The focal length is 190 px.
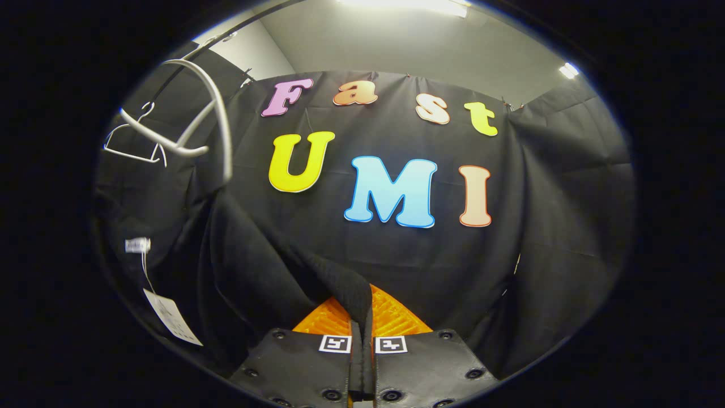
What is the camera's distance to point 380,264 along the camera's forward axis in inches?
25.19

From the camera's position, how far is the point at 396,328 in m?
0.07

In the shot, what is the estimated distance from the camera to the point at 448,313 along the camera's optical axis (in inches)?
24.23

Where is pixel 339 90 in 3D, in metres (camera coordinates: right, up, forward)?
(-0.126, 0.691, 0.754)

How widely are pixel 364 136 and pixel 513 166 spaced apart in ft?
2.35

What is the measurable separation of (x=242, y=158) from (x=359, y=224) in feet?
2.12

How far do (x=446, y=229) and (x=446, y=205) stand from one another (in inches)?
4.00

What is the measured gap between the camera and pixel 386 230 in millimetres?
654

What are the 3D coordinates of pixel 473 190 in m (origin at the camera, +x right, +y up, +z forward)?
(0.451, 0.086, 0.650)

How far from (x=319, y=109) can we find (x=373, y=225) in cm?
66.0

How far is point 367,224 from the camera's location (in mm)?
660

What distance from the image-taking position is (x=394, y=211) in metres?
0.67

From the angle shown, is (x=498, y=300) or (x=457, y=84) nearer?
(x=498, y=300)

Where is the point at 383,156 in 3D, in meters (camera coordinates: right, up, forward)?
(0.079, 0.235, 0.691)

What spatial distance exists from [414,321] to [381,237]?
22.58 inches

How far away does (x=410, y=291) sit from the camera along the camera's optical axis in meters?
0.62

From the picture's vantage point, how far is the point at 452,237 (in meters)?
0.64

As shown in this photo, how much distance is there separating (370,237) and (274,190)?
17.28 inches

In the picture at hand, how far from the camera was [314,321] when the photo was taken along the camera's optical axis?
0.268ft
